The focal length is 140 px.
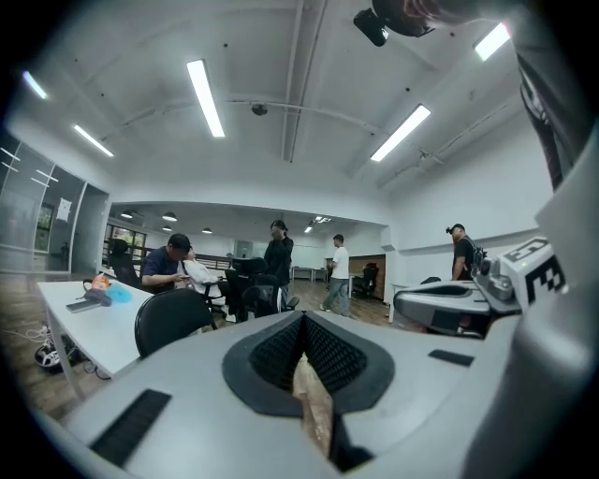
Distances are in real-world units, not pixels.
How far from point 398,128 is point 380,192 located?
7.635 feet

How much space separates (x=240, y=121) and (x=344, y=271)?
12.219 ft

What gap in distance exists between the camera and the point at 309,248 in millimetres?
5953

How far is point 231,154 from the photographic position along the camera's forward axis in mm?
2984

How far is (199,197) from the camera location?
110.16 inches

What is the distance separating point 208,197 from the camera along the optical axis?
9.297ft

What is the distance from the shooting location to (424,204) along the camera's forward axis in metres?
2.517

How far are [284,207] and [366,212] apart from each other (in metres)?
2.071

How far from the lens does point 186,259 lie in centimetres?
197.5

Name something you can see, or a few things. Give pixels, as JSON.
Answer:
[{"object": "dark backrest", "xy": [168, 323]}]

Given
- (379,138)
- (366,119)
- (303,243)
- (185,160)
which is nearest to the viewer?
(366,119)

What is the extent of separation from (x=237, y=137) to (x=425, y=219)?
4.574 m

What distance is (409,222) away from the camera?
2943 millimetres

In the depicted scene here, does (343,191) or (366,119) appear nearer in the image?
(366,119)

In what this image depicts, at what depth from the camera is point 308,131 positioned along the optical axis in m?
2.321

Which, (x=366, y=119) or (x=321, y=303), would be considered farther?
(x=321, y=303)

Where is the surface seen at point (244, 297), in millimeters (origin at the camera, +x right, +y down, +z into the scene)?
(-496, 503, 1146)

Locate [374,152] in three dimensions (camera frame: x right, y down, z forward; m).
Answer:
(1.248, -1.497, 2.018)
